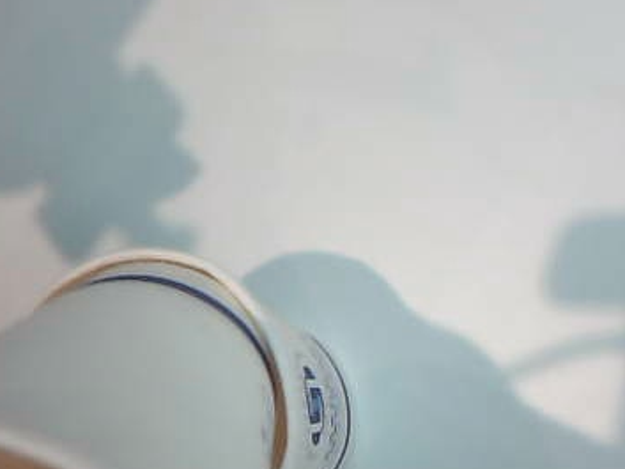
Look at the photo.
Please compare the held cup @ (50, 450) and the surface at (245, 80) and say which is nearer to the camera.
held cup @ (50, 450)
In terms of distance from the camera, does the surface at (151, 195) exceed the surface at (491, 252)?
Yes
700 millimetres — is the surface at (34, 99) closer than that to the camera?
Yes
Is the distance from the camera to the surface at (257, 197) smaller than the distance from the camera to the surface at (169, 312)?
No
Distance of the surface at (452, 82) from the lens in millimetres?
244
